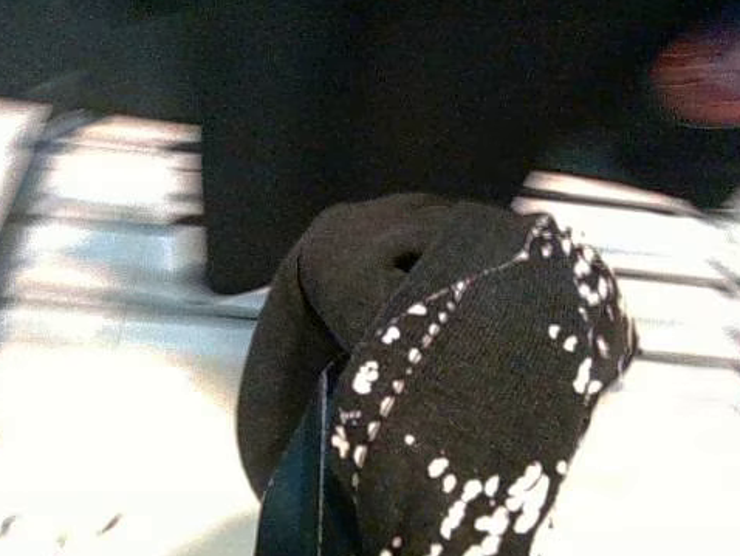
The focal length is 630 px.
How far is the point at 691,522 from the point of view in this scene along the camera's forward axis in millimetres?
706

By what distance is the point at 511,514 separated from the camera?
0.220 ft

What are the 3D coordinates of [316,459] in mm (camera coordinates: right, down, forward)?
(-7, 22, 76)

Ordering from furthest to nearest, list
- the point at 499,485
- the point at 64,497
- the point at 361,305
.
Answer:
the point at 64,497 > the point at 361,305 > the point at 499,485

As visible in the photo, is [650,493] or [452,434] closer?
[452,434]

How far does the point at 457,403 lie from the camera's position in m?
0.073

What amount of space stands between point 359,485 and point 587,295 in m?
0.037

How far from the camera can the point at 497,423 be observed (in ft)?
0.234

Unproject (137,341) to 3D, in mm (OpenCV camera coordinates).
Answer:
(-266, 72, 704)

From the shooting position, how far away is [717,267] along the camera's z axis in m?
0.866

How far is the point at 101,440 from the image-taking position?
2.151 feet

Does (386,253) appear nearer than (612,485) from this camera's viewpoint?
Yes

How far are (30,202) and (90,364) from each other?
237 millimetres

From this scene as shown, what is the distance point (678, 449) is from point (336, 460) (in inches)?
30.71

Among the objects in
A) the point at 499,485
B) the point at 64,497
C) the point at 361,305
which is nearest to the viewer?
the point at 499,485

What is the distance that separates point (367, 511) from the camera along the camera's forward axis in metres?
0.070

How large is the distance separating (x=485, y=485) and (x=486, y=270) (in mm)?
27

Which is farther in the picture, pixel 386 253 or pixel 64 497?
pixel 64 497

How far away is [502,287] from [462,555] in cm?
3.2

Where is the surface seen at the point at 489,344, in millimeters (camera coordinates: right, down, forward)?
(14, 8, 77)

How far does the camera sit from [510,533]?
67 millimetres

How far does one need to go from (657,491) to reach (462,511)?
0.749 metres

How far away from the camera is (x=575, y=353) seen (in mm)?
76
